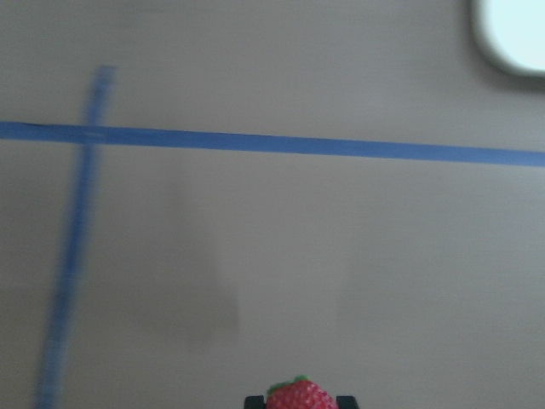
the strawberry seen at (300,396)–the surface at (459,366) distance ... 13.3 centimetres
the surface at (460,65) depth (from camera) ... 25.2 centimetres
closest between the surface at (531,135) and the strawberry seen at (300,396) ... The strawberry seen at (300,396)
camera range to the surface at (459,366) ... 22.7 centimetres
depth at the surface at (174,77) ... 22.2 centimetres
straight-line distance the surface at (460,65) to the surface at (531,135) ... 6.5 centimetres
